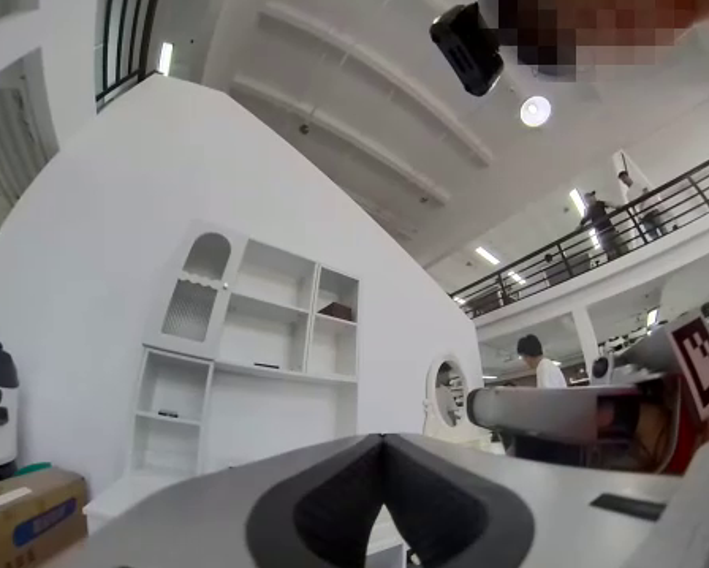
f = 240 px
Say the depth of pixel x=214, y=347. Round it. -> Looks like 0.9 m.
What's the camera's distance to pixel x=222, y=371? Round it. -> The depth is 1.0 m.
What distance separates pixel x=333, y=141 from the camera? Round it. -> It's about 4.4 m away.
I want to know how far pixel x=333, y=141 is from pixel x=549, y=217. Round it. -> About 5.2 m, straight-line.
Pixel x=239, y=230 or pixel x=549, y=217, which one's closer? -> Pixel x=239, y=230 is nearer the lens.
